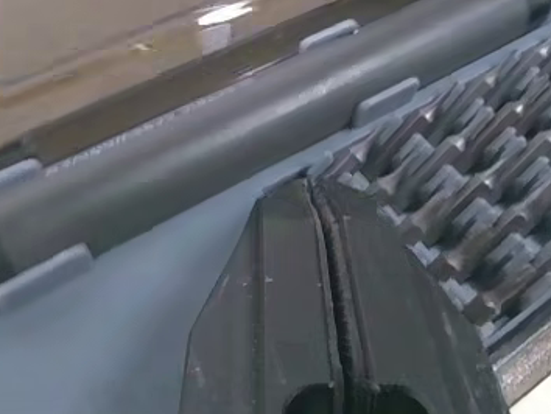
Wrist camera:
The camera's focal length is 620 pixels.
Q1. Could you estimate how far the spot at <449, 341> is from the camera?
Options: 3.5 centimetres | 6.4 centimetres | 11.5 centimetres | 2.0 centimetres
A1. 6.4 centimetres

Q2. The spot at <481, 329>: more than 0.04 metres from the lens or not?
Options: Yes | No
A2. Yes

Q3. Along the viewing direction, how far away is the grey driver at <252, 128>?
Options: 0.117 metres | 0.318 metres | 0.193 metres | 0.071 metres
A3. 0.117 metres

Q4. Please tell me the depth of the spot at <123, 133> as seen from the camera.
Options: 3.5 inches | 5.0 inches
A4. 5.0 inches

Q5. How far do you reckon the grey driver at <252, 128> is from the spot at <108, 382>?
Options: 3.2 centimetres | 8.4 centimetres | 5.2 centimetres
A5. 5.2 centimetres

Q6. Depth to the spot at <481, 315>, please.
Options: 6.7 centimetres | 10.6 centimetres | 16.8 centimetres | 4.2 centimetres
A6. 10.6 centimetres

